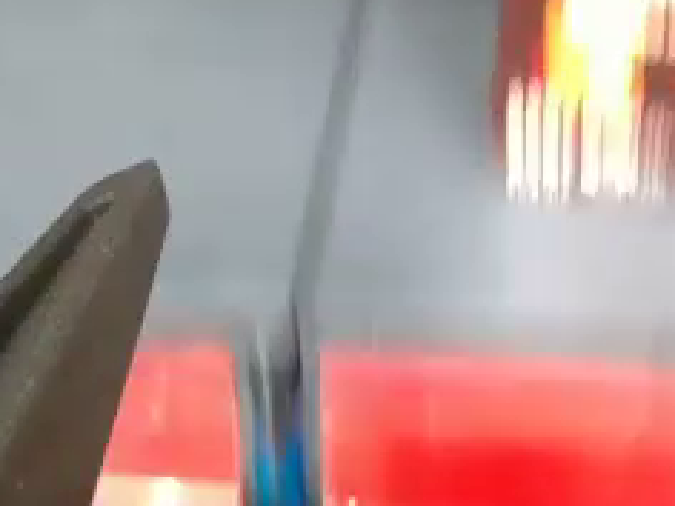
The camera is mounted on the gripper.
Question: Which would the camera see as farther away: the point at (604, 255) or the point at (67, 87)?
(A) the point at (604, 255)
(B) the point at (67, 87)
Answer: (B)

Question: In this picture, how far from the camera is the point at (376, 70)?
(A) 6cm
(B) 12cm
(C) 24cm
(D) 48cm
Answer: (C)

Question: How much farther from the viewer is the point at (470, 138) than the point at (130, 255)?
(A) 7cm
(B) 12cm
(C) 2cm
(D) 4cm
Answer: (B)

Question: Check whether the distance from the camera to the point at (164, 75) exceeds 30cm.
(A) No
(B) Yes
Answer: (A)

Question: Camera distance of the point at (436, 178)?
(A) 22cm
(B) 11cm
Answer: (A)

